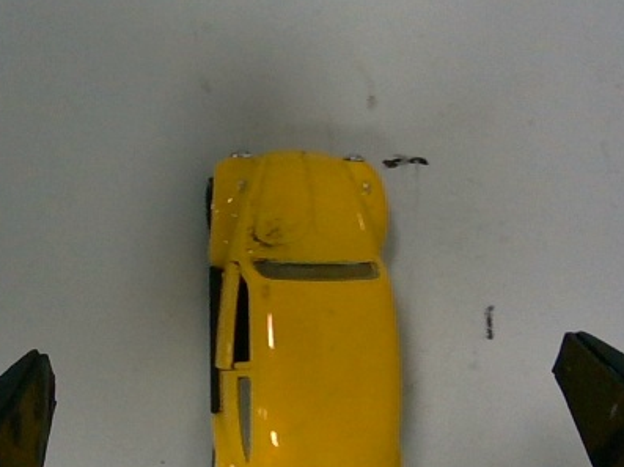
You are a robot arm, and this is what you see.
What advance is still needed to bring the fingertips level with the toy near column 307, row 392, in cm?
About 1.8 centimetres.
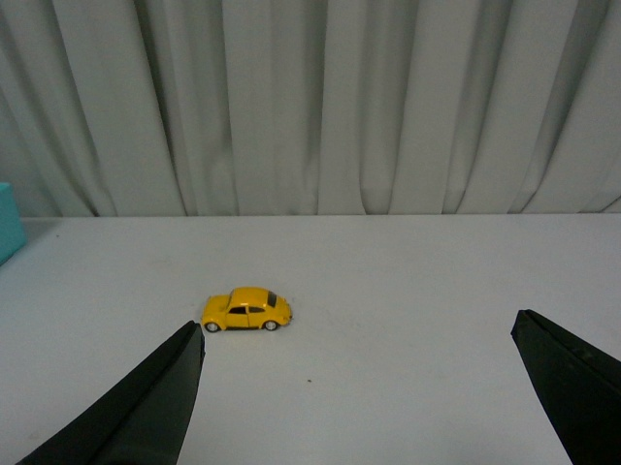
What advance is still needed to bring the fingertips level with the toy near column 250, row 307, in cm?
About 25.9 centimetres.
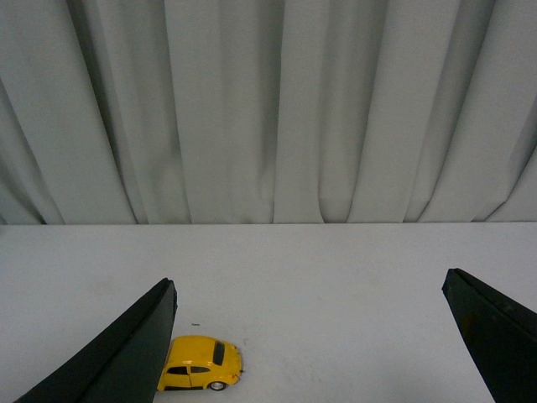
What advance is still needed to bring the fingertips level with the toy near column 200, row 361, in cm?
About 12.9 centimetres.
